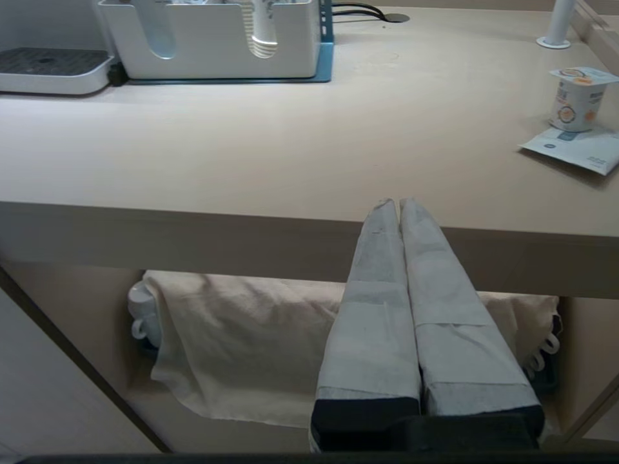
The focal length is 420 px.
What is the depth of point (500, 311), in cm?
67.2
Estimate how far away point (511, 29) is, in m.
0.78
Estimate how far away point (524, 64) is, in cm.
66.3
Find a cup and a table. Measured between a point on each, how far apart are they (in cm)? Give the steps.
Cup: at (578, 97), depth ≈ 47.8 cm
Table: at (207, 167), depth ≈ 45.9 cm
Difference in the image plane ≈ 42.2 cm
Depth difference = 47.8 - 45.9 = 1.9 cm
Distance = √(difference in the image plane² + depth difference²) = √(42.2² + 1.9²) = 42.2 cm
